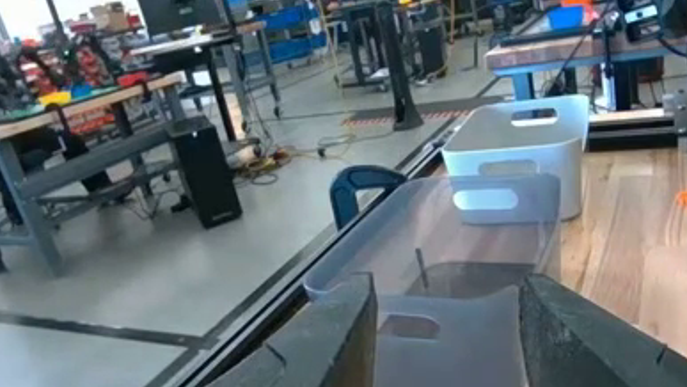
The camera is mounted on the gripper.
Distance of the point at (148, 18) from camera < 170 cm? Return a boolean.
False
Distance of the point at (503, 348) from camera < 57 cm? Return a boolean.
True
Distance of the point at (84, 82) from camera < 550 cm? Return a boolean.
True
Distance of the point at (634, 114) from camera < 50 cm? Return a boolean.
False
